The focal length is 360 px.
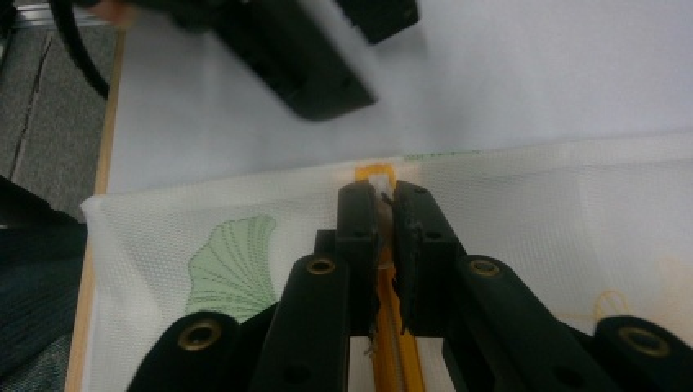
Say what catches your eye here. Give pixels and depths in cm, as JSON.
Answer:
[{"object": "orange zipper", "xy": [393, 335], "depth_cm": 9.3}]

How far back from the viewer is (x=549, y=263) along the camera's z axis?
0.116 meters

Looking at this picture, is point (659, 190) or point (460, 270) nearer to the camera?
point (460, 270)

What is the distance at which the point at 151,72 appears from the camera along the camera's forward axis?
0.485 feet

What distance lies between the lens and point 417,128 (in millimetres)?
135

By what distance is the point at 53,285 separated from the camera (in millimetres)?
206

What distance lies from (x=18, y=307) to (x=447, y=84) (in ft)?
0.799

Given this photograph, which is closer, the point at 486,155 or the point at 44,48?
the point at 486,155

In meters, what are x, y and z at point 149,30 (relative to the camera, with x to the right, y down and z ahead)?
(-0.086, -0.074, 0.156)

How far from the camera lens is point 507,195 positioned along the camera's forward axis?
12.4cm

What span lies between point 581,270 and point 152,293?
0.462 feet

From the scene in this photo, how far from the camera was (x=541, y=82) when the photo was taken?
14.0 centimetres

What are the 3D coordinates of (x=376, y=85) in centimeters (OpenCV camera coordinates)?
(1.3, -4.5, 14.3)

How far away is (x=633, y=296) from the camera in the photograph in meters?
0.111

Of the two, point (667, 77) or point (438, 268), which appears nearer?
point (438, 268)

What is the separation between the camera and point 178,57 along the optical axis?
0.150 m

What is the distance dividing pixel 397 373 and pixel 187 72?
0.138 meters
